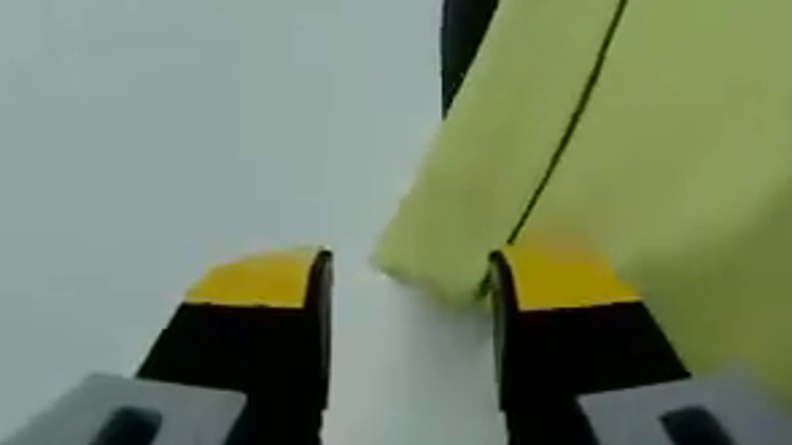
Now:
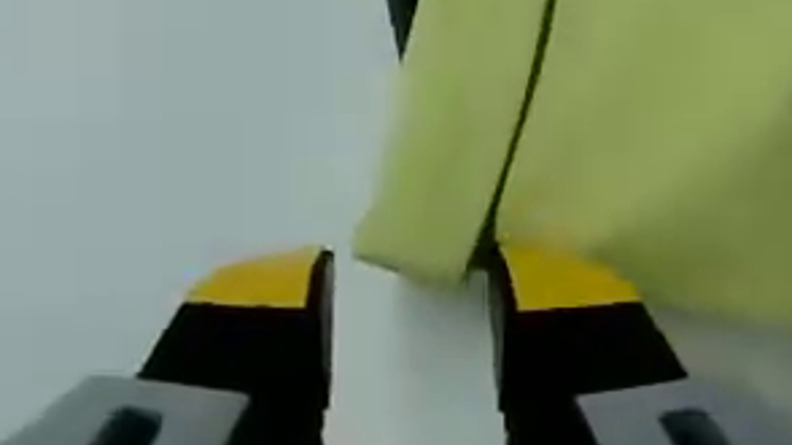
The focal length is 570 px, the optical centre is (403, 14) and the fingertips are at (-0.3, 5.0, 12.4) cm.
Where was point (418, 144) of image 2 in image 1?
[450, 179]
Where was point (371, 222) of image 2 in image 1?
[393, 236]
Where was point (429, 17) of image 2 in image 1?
[481, 73]
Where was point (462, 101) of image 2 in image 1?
[496, 148]
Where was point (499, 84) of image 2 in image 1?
[533, 141]
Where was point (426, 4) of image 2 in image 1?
[481, 61]
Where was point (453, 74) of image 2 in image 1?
[493, 124]
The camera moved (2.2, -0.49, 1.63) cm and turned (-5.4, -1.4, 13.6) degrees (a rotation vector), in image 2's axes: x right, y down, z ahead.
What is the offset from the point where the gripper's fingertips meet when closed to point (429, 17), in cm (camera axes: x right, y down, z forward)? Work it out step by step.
In image 1: (481, 73)
Lens distortion: small
Corrected for the turn = (481, 73) rotated by (5.4, 1.4, -13.6) degrees = (500, -2)
Shift in x = 500 - 429 = 71 px
Pixels from centre = 500 - 403 = 97 px
Depth = (focal length * move right - pixels from centre * move ahead) / shift = (570 * 2.2 - 97 * 1.63) / 71 = (1254 - 158.11) / 71 = 1095.89 / 71 = 15.4 cm
Right of the camera = (x - centre x) * depth / focal length = (429 - 403) * 15.4 / 570 = 0.7 cm
Down from the camera = (y - centre y) * depth / focal length = (17 - 14) * 15.4 / 570 = 0.1 cm
From the fingertips = (right, down, depth) - fingertips = (0.7, 0.1, 15.4) - (-0.3, 5.0, 12.4) = (1.0, -4.9, 3.0) cm
Is that point where the fingertips would close? no
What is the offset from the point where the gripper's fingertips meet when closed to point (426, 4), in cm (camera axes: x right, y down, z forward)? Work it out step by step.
In image 1: (481, 61)
Lens distortion: small
Corrected for the turn = (481, 61) rotated by (5.4, 1.4, -13.6) degrees = (498, -14)
Shift in x = 498 - 426 = 72 px
Pixels from centre = 498 - 403 = 95 px
Depth = (focal length * move right - pixels from centre * move ahead) / shift = (570 * 2.2 - 95 * 1.63) / 72 = (1254 - 154.85) / 72 = 1099.15 / 72 = 15.3 cm
Right of the camera = (x - centre x) * depth / focal length = (426 - 403) * 15.3 / 570 = 0.6 cm
Down from the camera = (y - centre y) * depth / focal length = (4 - 14) * 15.3 / 570 = -0.3 cm
From the fingertips = (right, down, depth) - fingertips = (0.6, -0.3, 15.3) - (-0.3, 5.0, 12.4) = (0.9, -5.3, 2.9) cm
Is that point where the fingertips would close? no
